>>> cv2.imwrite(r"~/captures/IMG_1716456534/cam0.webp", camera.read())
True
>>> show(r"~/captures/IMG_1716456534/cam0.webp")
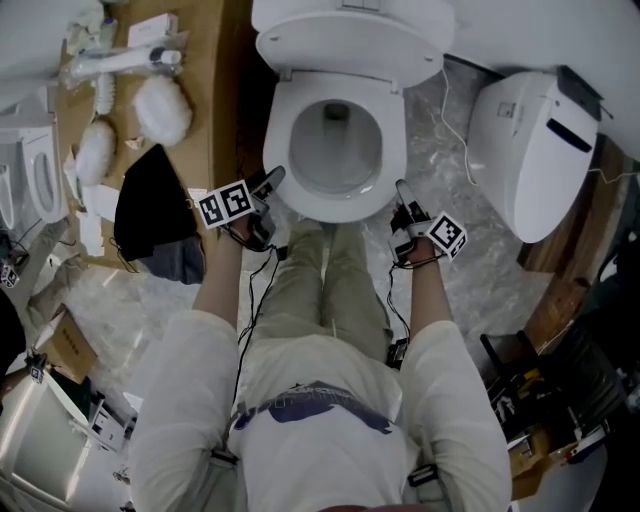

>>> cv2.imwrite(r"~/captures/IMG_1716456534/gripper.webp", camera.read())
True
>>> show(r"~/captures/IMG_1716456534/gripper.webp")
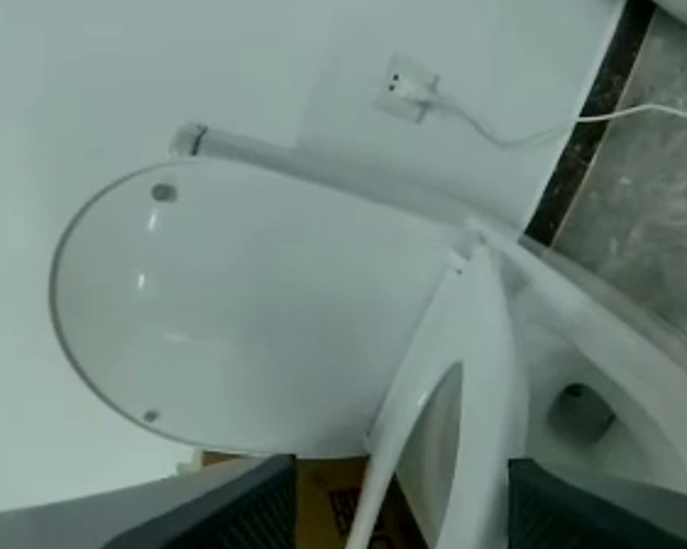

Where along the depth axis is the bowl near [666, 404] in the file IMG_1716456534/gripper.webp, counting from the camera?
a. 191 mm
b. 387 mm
a
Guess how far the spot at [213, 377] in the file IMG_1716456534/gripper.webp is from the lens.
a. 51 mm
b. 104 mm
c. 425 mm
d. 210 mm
c
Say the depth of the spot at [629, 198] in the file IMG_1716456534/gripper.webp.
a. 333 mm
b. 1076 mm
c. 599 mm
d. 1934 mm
c
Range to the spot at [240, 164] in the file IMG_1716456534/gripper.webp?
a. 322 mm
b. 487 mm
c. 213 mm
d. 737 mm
a
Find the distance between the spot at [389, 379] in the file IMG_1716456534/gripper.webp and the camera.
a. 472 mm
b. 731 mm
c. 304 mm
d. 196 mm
a
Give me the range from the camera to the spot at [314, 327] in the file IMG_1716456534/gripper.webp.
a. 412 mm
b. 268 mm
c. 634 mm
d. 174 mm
a
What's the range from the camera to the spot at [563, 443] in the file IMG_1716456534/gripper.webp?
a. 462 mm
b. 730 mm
a
